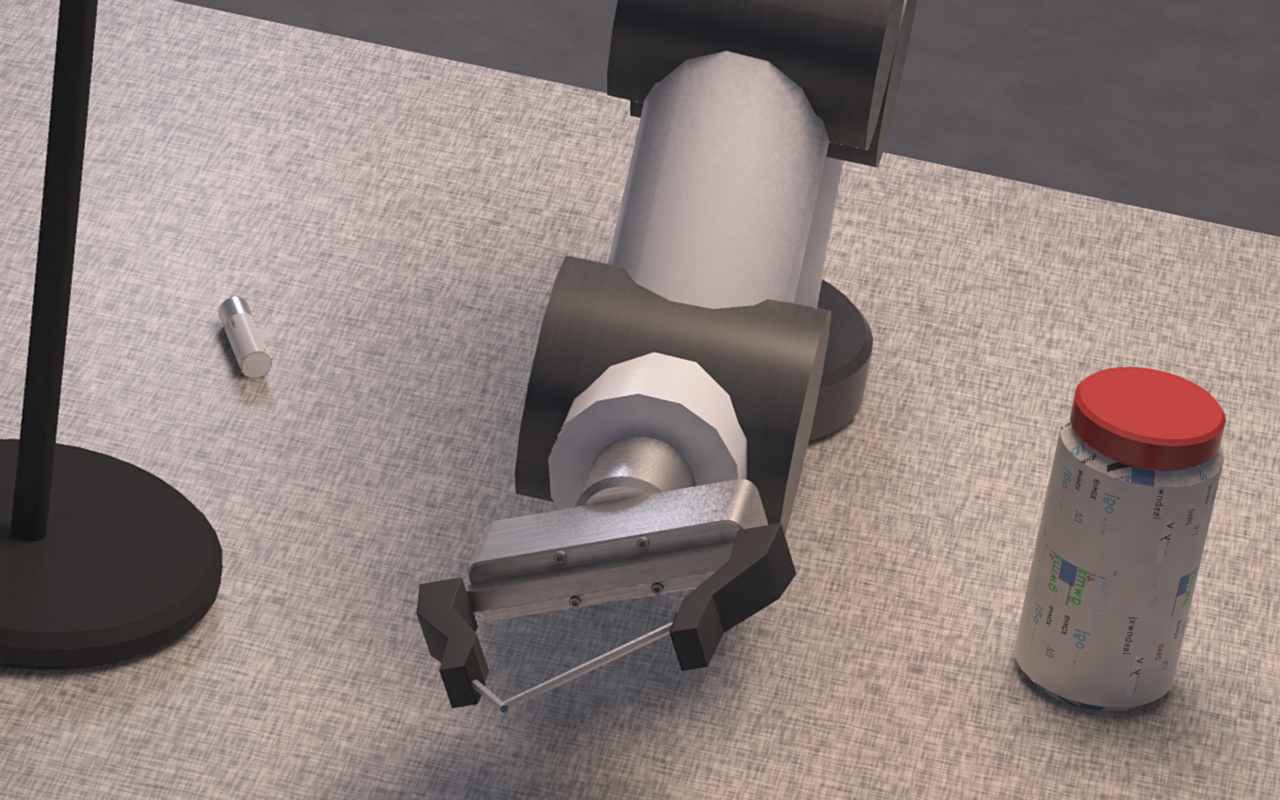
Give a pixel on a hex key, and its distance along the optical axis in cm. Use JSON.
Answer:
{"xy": [571, 673], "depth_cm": 200.3}

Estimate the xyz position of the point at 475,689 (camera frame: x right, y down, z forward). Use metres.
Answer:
(-0.062, 0.110, 2.016)

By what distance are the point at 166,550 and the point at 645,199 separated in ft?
0.807

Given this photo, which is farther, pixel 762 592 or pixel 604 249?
pixel 604 249

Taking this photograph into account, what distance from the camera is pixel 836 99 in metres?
2.199

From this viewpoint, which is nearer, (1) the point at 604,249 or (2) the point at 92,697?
(2) the point at 92,697

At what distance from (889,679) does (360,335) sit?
33.6 centimetres

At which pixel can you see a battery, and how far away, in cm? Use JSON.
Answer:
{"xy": [245, 337], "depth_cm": 238.1}

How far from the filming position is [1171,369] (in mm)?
2512

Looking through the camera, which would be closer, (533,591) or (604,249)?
(533,591)

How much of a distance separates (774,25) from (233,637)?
13.21 inches

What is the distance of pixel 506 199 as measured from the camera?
2.565m

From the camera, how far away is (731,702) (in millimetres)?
2200

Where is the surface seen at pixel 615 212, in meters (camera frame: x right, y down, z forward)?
(-0.012, -0.090, 2.570)

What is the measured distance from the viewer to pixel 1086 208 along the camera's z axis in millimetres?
2648

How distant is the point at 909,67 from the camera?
4992mm

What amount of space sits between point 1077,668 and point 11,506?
449mm

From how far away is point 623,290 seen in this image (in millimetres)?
2174

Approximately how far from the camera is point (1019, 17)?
5.127 metres
